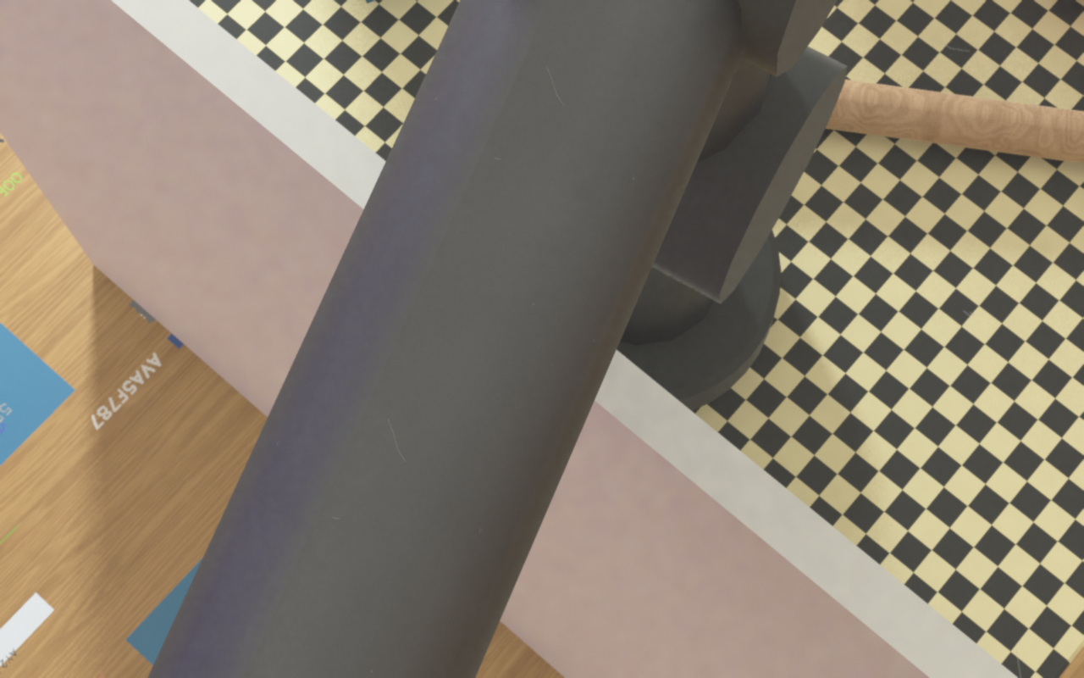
Checking point x=787, y=494 against point x=1067, y=141, the one with less depth is point x=787, y=494.
In camera coordinates, point x=780, y=475 has a depth of 84 centimeters.
Point x=915, y=94 is at a depth of 87 centimeters.
The camera is separated from point x=922, y=292 by 86 centimeters.
From point x=922, y=292 to point x=915, y=94 it is 10 centimeters.
